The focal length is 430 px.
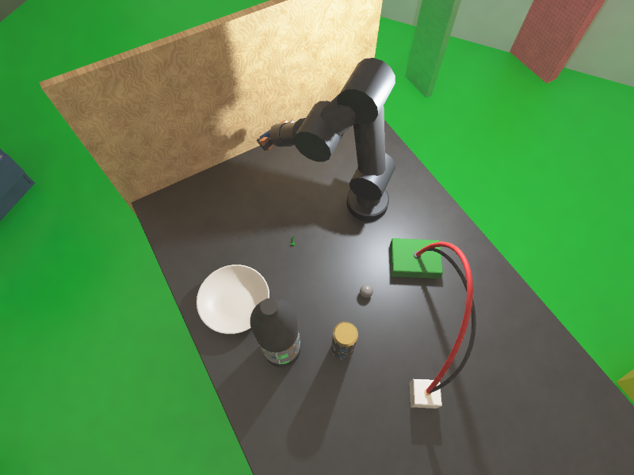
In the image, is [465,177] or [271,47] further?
[465,177]

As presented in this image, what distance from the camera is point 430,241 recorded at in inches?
43.25

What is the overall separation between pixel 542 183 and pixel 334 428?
1.871m

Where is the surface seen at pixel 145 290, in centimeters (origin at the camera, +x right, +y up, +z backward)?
(-78.9, -24.6, -195.6)

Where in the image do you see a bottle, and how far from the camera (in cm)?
(276, 331), 76.7 cm

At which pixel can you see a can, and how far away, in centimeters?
[344, 340], 88.3 centimeters

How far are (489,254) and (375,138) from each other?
1.526 feet

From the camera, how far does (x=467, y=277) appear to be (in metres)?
0.800

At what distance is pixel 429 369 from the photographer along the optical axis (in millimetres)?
985

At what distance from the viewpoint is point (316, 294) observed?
3.513 feet

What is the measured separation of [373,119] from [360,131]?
0.068 metres

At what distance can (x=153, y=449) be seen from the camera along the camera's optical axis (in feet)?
5.421

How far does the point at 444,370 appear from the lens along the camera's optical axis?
845mm

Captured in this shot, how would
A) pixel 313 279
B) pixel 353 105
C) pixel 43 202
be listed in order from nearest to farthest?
pixel 353 105 < pixel 313 279 < pixel 43 202

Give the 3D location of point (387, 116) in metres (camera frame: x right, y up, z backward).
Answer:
(0.404, 0.696, -2.448)

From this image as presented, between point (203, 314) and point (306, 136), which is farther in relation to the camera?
point (203, 314)

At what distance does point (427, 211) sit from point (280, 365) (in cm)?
57.6

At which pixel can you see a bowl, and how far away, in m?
[231,298], 1.063 m

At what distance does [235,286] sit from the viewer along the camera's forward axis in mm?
1076

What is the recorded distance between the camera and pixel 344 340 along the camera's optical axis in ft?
2.895
